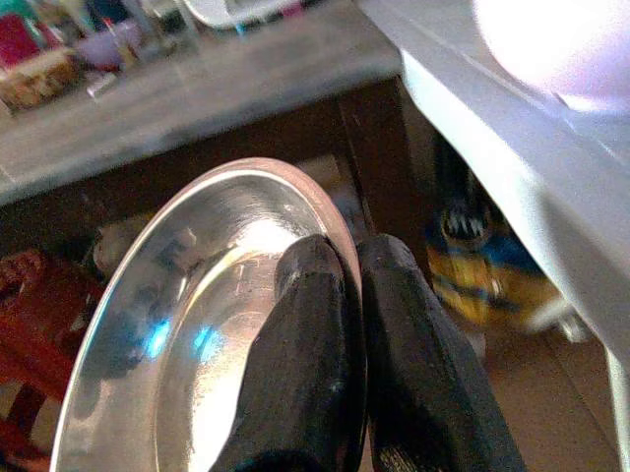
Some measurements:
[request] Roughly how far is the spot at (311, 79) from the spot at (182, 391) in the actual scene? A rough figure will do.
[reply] 316 millimeters
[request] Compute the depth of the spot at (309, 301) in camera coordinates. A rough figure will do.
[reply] 69 millimeters
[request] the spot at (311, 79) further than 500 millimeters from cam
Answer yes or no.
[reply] No
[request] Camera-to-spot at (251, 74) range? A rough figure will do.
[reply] 475 millimeters
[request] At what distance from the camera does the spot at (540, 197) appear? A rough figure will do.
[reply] 166 millimeters
